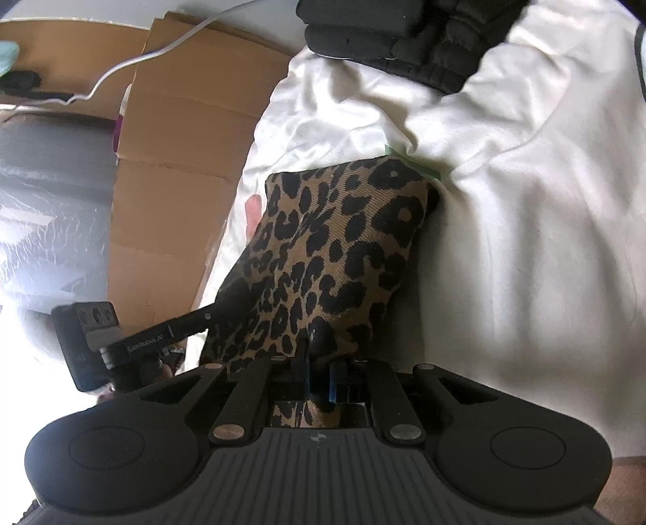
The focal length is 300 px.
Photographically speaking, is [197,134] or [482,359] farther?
[197,134]

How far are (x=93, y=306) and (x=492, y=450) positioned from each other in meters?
0.353

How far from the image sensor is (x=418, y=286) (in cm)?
14.1

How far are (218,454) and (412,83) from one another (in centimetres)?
20.5

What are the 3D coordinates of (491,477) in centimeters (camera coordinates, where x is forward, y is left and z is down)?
(3.8, -3.0, 3.6)

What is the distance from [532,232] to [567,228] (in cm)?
1.5

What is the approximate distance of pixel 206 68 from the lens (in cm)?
31.5

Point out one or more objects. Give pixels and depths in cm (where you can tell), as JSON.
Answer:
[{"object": "sheet", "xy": [525, 250], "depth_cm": 9.6}, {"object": "leopard-print cloth", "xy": [334, 250]}, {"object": "black clothes", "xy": [403, 32], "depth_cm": 13.2}]

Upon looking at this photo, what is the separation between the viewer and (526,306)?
94mm

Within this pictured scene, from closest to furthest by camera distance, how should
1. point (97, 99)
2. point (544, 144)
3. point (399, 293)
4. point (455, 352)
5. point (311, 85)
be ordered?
1. point (544, 144)
2. point (455, 352)
3. point (399, 293)
4. point (311, 85)
5. point (97, 99)

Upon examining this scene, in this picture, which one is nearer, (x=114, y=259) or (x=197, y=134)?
(x=197, y=134)

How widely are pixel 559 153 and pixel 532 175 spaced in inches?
0.62

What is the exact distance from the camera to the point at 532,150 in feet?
0.299

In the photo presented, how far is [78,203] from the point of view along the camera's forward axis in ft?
1.484

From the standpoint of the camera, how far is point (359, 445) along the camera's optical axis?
5.1cm

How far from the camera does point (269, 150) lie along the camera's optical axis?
12.48 inches

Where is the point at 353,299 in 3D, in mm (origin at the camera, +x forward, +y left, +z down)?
(112, -12, 9)

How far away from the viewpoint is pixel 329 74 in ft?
0.730
